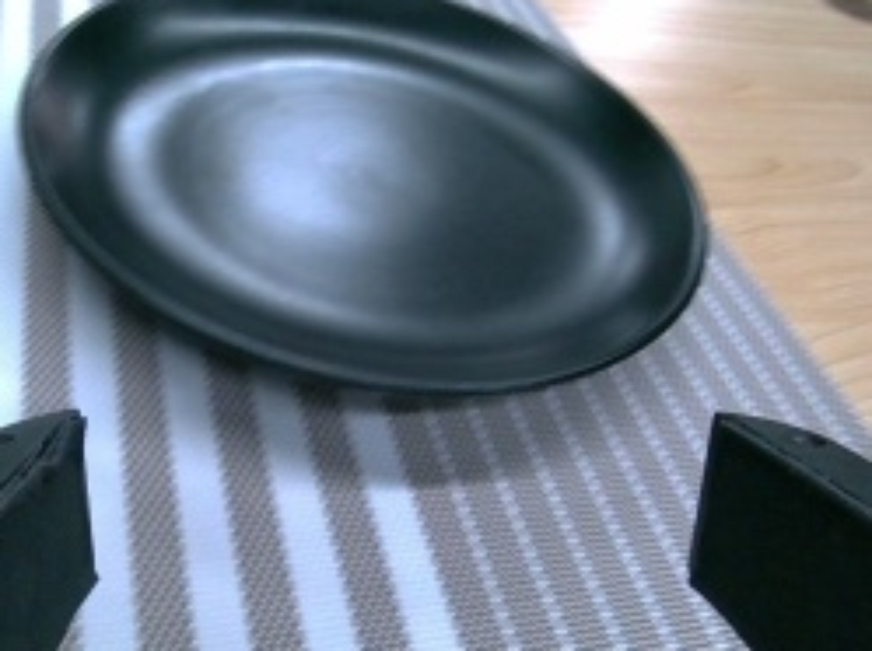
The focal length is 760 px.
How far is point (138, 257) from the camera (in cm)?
20.9
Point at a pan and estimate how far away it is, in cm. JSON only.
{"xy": [379, 197], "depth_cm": 25.7}
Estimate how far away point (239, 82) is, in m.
0.277
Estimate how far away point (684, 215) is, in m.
0.235
